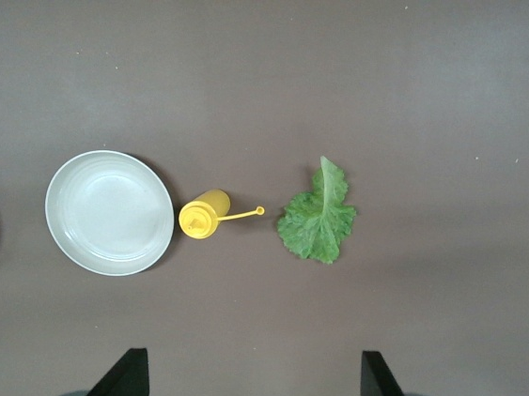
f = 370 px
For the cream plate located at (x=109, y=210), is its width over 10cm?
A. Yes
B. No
A
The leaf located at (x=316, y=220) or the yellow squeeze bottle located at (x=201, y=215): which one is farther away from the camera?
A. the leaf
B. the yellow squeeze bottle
A
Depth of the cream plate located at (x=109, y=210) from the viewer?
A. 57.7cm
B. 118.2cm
A
